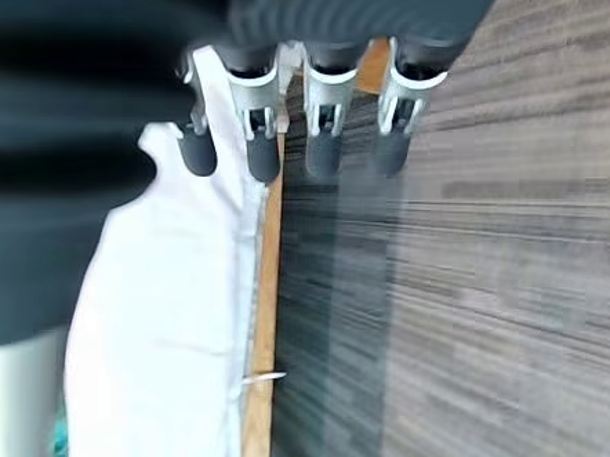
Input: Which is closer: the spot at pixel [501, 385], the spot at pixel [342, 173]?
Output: The spot at pixel [501, 385] is the nearer one.
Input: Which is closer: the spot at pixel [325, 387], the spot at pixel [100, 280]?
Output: The spot at pixel [100, 280] is the nearer one.
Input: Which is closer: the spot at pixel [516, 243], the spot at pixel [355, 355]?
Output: The spot at pixel [516, 243] is the nearer one.
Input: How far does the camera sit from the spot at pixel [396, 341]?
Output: 876 mm.
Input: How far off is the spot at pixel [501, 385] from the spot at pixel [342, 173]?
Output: Roughly 524 mm in a straight line.
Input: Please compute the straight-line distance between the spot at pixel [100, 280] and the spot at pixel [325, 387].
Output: It comes to 676 mm.
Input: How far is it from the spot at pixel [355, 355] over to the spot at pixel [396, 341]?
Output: Roughly 135 mm in a straight line.
